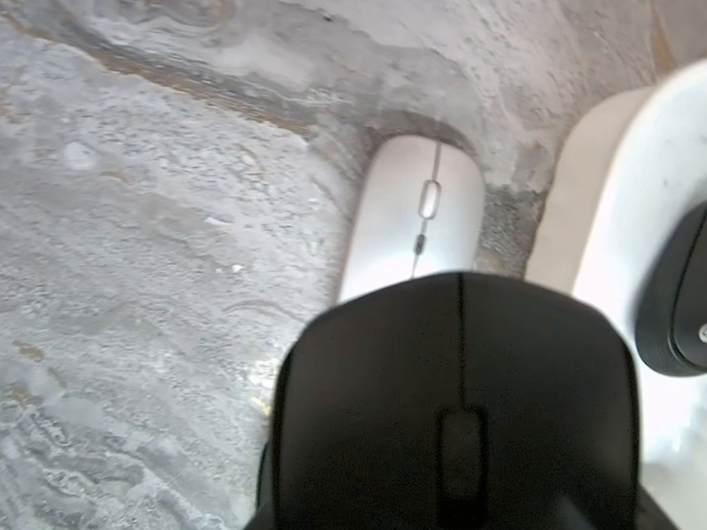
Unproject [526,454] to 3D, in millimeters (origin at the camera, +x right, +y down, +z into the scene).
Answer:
(25, 25, 62)

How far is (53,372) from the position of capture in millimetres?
230

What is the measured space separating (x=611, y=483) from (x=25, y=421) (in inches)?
9.78

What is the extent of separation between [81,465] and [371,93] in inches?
8.06

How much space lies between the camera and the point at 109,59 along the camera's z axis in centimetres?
19.2

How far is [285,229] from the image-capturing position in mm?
214

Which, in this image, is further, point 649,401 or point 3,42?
point 649,401

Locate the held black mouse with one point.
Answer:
(455, 437)

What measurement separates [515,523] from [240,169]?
17.4cm

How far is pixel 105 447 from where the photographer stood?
0.242 meters

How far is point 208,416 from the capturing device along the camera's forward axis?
240mm

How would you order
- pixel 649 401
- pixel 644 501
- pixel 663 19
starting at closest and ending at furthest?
pixel 644 501 < pixel 663 19 < pixel 649 401

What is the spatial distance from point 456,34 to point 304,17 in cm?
6.4

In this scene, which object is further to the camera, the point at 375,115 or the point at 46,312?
the point at 46,312

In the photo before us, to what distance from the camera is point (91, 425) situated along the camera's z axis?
23.9cm

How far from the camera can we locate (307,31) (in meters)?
0.188

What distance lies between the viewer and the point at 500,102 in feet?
0.647

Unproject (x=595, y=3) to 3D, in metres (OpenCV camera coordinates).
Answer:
(0.110, -0.113, 0.183)
